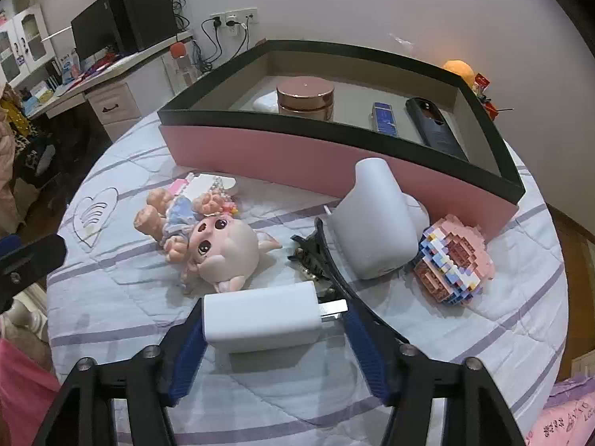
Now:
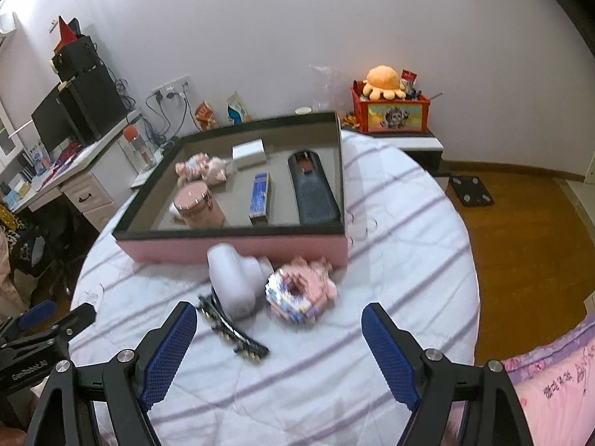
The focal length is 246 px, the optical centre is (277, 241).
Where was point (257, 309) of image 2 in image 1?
[393, 273]
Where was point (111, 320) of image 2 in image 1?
[122, 245]
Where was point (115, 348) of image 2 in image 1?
[121, 293]
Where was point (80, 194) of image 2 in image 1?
[106, 104]
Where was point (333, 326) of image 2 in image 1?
[482, 315]
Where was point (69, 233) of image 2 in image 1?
[82, 147]
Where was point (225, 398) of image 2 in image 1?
[332, 412]
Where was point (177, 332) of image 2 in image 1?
on the gripper
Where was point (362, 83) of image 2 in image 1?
hidden
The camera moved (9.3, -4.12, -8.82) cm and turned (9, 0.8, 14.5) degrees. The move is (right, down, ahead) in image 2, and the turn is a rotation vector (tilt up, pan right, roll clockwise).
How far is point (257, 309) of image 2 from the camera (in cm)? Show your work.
Match in image 1: (393, 273)
Lens distortion: too large to triangulate
Estimated depth ≈ 22.3 cm
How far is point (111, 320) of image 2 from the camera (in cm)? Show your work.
Match in image 1: (122, 245)
Lens distortion: too large to triangulate
Estimated depth ≈ 24.6 cm
